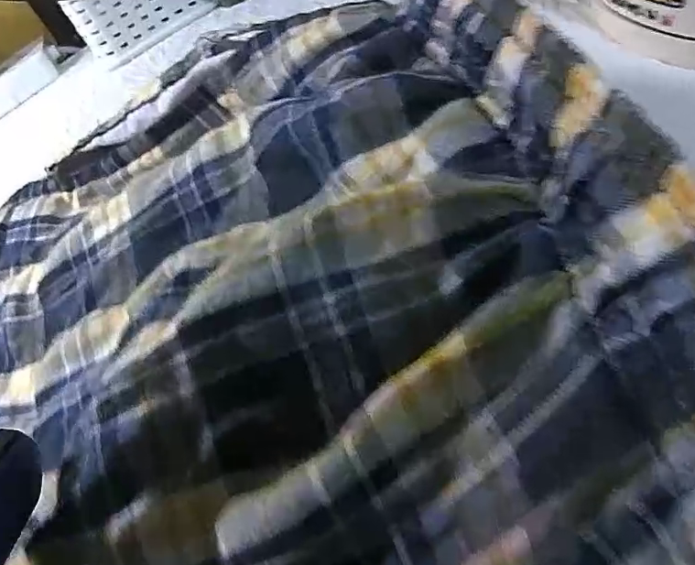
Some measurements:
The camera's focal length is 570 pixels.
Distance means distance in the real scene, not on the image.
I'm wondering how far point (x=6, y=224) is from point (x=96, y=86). Best guess: 16.4 centimetres.
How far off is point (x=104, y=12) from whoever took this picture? Close to 30.4 centimetres.
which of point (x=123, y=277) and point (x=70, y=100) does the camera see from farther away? My answer is point (x=70, y=100).
